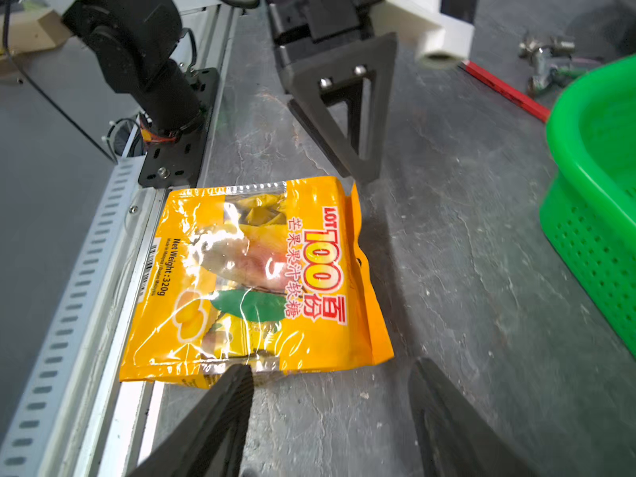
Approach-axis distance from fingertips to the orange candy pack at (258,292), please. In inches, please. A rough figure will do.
3 inches
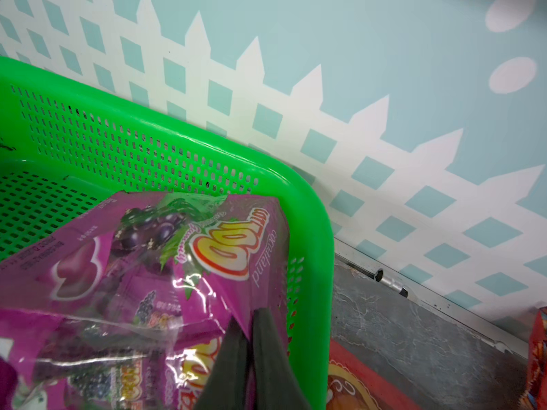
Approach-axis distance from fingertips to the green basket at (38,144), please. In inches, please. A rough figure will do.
7 inches
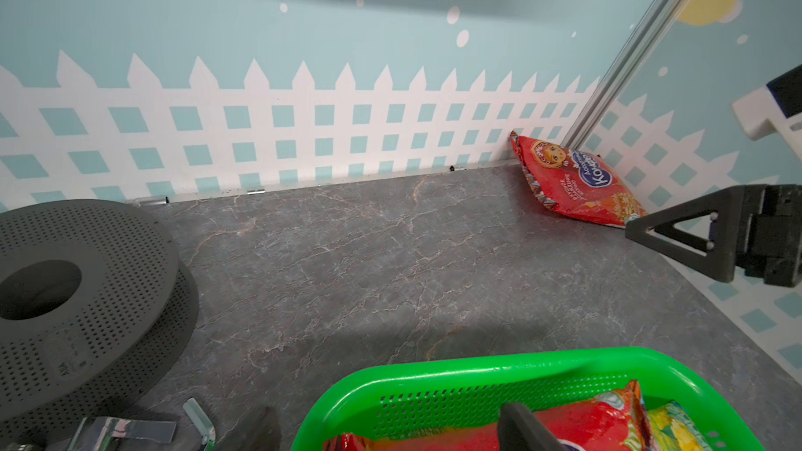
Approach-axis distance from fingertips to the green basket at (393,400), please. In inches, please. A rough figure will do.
4 inches
